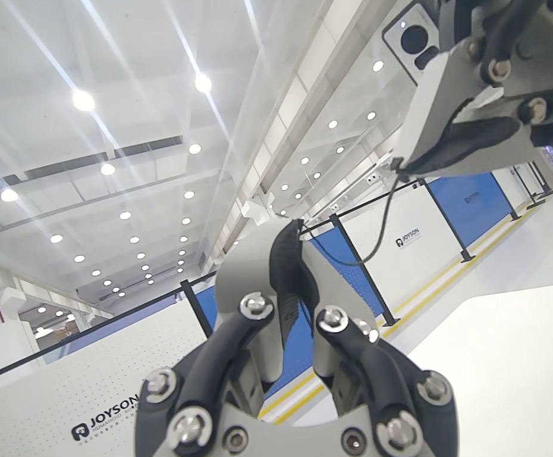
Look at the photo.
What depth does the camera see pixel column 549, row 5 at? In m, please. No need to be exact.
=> ~0.1 metres
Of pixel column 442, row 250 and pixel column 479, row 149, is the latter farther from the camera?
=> no
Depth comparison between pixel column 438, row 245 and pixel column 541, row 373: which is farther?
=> pixel column 438, row 245
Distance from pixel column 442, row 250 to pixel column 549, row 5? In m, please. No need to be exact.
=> ~3.5 metres
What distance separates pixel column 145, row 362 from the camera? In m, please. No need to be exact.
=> ~1.7 metres
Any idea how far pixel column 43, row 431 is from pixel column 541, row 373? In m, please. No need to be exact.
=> ~2.2 metres
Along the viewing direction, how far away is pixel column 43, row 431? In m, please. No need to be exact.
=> ~1.5 metres
